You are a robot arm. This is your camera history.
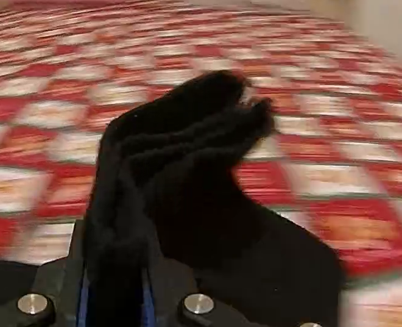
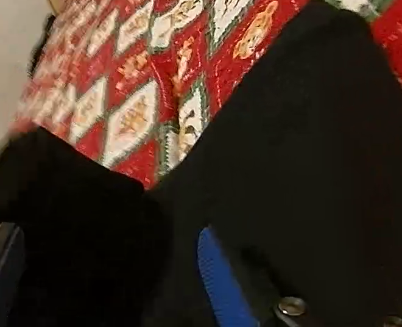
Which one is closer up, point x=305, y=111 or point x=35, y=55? point x=305, y=111
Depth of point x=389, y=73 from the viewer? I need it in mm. 115mm
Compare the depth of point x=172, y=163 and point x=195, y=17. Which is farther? point x=195, y=17
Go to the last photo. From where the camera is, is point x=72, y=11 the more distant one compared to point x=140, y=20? yes
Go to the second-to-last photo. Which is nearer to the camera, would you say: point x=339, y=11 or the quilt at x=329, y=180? the quilt at x=329, y=180
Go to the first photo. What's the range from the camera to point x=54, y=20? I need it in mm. 1154mm
